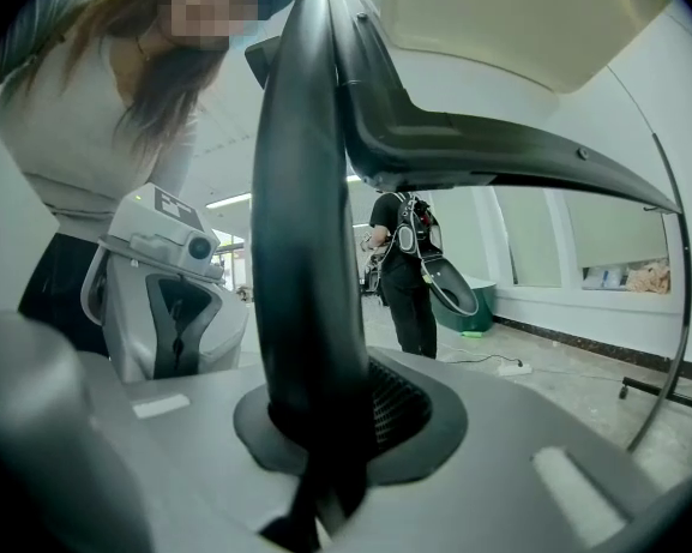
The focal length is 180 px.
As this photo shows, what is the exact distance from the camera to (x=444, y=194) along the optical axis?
2554 mm

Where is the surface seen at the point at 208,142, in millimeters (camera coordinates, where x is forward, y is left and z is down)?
(1679, 1833, -1682)

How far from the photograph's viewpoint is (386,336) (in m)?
2.066

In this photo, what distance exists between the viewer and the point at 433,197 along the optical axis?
294.1cm

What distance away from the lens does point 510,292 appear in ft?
4.435

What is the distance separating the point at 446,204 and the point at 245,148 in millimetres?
3157

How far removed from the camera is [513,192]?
1.216 metres

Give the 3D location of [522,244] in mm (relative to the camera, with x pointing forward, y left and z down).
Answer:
(1276, -1696, -282)

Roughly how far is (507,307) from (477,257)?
33.86 inches

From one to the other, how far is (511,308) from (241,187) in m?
4.380

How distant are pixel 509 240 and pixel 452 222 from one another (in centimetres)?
117.1

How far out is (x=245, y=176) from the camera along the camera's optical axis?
2.627 metres

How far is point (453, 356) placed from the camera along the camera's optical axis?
1.220 m

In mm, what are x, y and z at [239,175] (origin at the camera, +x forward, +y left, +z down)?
(2568, 1831, -1655)

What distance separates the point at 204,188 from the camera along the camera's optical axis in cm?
268.5

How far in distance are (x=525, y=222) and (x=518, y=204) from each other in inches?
7.46

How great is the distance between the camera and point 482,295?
4.827 ft

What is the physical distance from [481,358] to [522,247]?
1.148 m
